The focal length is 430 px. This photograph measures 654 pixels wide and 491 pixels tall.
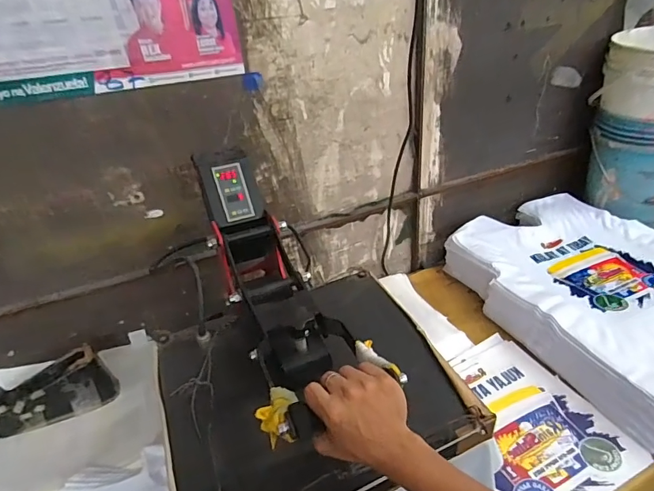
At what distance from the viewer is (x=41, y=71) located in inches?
30.69

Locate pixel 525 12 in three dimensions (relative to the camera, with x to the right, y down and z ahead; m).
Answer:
(0.503, -0.578, 1.102)

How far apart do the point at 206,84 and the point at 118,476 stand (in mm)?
726

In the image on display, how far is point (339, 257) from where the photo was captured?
118.9 centimetres

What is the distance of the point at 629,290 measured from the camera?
37.74 inches

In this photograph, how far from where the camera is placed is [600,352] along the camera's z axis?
2.652 feet

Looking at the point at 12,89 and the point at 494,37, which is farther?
the point at 494,37

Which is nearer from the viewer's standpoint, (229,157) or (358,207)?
(229,157)

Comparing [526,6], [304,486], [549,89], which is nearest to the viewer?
[304,486]

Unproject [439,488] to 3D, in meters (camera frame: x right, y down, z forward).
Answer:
(0.104, 0.223, 0.371)

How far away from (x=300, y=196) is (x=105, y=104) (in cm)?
41.8

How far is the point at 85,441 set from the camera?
2.845 ft

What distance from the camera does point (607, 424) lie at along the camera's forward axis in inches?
30.61

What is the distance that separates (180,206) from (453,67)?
28.82 inches

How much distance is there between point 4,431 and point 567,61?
1620 millimetres

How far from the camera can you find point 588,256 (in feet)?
3.670

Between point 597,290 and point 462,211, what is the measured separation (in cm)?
44.7

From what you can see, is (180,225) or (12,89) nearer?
(12,89)

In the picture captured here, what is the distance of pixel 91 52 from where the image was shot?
793 mm

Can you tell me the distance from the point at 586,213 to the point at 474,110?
1.565ft

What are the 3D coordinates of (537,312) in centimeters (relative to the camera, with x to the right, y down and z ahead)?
(47.6, 15.2, 92.0)

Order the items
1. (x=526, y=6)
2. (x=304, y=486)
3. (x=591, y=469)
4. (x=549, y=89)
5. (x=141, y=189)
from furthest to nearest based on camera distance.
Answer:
(x=549, y=89) → (x=526, y=6) → (x=141, y=189) → (x=591, y=469) → (x=304, y=486)

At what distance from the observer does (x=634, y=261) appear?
3.547 ft
